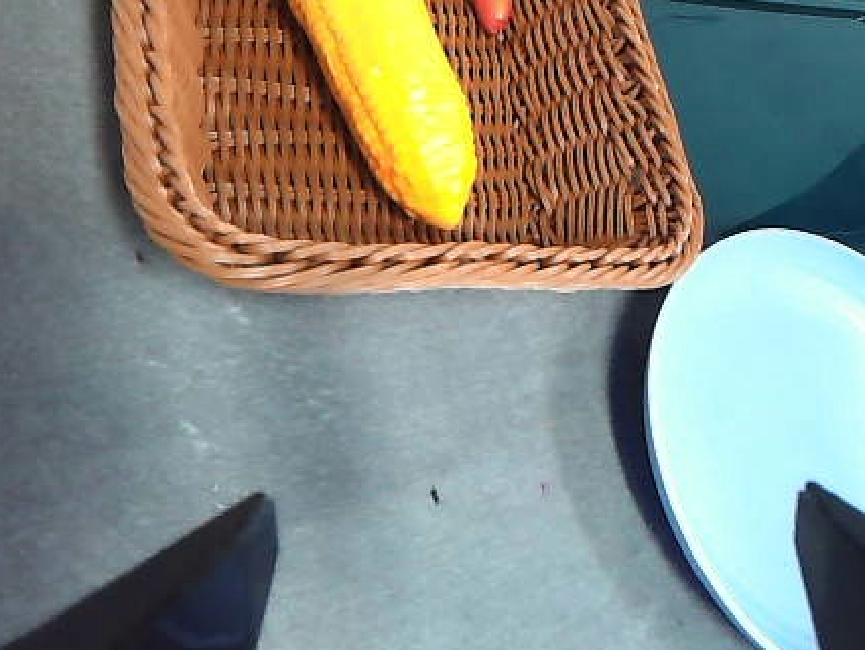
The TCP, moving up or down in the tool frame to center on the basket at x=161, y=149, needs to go 1.9 cm up.
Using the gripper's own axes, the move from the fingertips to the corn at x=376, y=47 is 5.7 cm left, 3.9 cm up and 21.9 cm forward.
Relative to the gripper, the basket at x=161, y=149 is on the left.
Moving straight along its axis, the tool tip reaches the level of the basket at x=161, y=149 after 14.5 cm.
